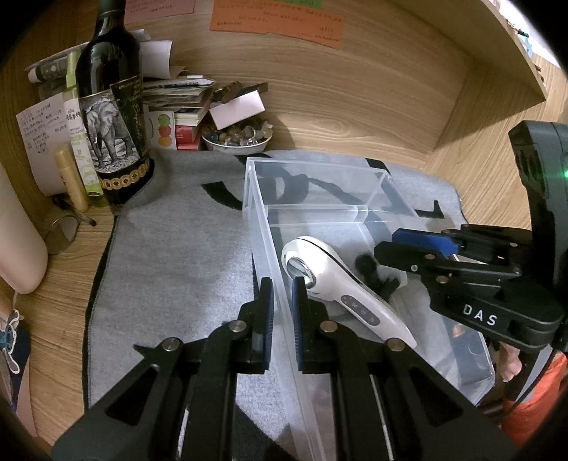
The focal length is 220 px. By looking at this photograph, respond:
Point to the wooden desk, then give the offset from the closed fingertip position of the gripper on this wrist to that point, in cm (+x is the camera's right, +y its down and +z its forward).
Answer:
[355, 117], offset (13.5, -24.9, 22.9)

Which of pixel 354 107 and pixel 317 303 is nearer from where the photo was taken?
pixel 317 303

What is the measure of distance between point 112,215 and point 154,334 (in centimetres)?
17.0

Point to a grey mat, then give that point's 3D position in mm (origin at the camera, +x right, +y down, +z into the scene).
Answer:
[170, 255], at (-109, 25, 189)

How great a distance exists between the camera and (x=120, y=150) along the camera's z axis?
15.5 centimetres

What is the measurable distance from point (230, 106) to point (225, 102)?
1.9 centimetres

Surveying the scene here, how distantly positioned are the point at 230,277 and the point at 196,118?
192mm

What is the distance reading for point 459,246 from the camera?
0.133 metres

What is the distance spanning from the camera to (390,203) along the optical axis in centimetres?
22.1

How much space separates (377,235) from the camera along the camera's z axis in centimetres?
24.2

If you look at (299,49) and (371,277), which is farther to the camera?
(299,49)

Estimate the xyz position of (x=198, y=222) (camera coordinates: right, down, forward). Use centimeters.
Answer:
(-9.1, -0.8, 21.9)

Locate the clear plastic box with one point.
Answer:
(259,198)

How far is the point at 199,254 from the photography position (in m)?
0.196

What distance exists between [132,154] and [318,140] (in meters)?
0.323

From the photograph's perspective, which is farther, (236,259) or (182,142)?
(182,142)

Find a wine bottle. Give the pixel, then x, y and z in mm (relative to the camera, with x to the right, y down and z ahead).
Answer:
(114, 117), at (-150, -99, 128)

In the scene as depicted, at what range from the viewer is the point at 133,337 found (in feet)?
0.426

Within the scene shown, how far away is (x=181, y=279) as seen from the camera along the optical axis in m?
0.176

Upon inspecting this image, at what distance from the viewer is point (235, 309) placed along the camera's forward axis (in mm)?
170

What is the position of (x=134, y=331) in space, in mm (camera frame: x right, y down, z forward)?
(-123, 84, 133)
